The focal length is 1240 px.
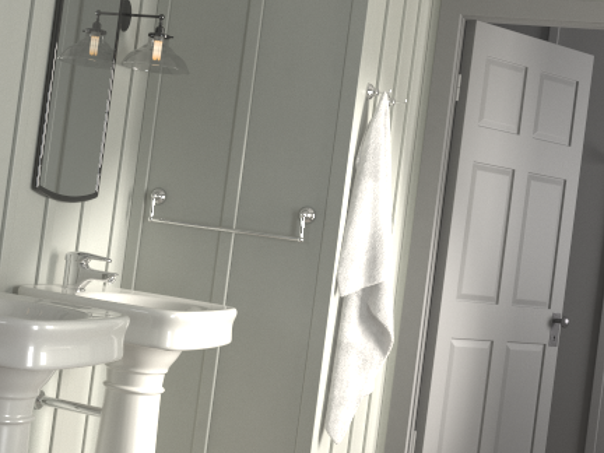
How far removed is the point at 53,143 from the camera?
12.1ft

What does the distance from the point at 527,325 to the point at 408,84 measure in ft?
4.20

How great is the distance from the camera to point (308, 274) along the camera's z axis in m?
4.15

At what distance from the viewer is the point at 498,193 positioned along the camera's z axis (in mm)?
5280

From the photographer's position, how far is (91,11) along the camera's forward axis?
12.5 feet

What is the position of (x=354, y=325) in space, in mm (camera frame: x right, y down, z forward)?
(173, 333, 4249)

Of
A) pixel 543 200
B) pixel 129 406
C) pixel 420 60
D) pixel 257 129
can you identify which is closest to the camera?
pixel 129 406

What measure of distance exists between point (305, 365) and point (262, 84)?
0.96m

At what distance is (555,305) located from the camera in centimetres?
561

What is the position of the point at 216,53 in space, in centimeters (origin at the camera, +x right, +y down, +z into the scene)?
(-30, -60, 427)

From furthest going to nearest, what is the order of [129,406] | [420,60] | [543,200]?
[543,200], [420,60], [129,406]

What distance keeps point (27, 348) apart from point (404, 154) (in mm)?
2488

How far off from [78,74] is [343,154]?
3.02ft

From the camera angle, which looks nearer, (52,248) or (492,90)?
(52,248)

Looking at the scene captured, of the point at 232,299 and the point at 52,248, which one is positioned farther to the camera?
the point at 232,299

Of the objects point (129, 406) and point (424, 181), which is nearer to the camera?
point (129, 406)

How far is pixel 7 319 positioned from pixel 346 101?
5.81 feet

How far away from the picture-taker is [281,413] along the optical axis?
4160 mm

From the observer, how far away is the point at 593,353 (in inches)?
243

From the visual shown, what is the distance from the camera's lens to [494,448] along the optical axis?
5415 mm

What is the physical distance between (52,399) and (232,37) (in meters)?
1.38

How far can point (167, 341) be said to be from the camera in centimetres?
345

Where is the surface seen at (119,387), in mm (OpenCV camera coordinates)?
(-544, 481, 3659)
